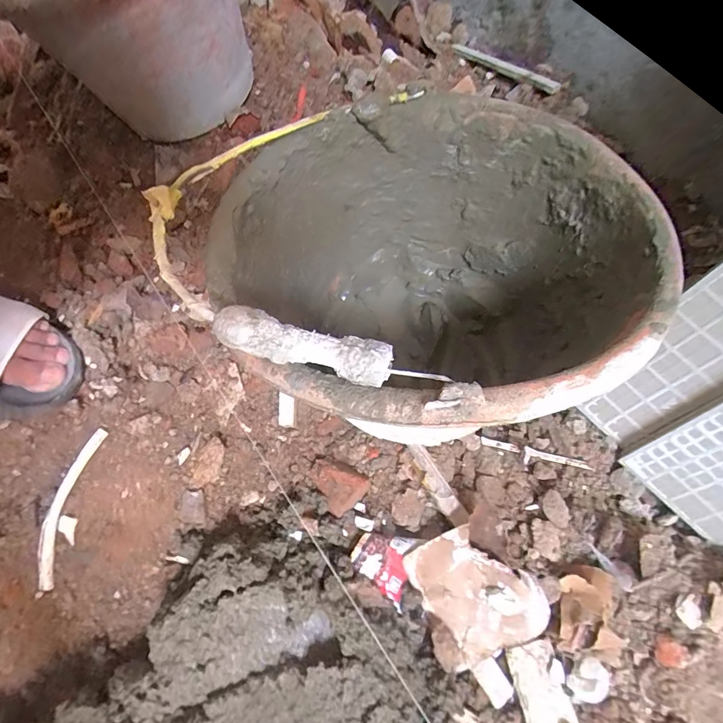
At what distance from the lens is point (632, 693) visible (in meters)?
0.34

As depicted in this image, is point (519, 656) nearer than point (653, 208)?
No

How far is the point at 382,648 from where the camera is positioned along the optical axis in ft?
1.05

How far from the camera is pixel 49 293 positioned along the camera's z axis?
479mm

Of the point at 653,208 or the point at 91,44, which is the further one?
the point at 91,44

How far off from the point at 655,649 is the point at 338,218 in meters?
0.45

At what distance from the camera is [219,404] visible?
0.43m

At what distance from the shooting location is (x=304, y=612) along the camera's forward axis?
32.7cm

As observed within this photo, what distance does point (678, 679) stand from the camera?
0.33m

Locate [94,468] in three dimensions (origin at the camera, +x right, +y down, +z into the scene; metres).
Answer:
(-0.268, 0.108, 0.408)

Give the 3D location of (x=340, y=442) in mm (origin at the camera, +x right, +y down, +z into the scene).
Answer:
(-22, 82, 413)

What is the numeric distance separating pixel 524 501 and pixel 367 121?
0.36m

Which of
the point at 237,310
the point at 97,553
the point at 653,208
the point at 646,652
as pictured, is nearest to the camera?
the point at 237,310

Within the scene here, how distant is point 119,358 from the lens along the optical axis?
45.3 cm

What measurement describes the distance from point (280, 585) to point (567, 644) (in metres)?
0.25

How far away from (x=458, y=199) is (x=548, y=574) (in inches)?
13.77

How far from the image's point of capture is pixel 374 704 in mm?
305

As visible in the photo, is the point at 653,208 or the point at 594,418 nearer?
the point at 653,208

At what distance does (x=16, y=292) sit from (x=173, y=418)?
0.27 m

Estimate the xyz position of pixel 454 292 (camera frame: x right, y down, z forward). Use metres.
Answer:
(0.098, -0.073, 0.428)

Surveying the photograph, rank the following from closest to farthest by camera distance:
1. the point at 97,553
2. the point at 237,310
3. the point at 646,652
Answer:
the point at 237,310
the point at 646,652
the point at 97,553

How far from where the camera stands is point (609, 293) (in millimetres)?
284

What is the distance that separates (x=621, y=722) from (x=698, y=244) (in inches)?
19.83
